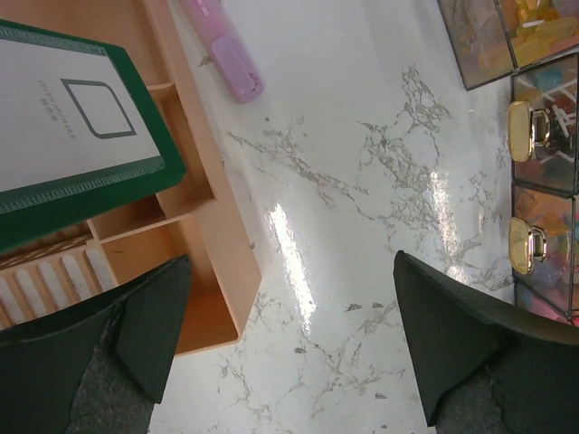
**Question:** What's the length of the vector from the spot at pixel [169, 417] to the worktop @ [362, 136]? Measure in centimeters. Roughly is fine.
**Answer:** 32 cm.

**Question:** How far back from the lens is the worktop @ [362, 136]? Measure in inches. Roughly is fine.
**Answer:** 11 in.

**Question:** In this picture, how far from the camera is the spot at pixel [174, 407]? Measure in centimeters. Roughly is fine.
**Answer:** 34 cm.

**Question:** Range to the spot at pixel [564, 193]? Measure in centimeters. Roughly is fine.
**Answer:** 22 cm.

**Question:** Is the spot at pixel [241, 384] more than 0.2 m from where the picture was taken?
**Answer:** Yes.

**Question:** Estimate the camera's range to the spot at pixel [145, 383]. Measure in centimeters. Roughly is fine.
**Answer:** 10 cm.

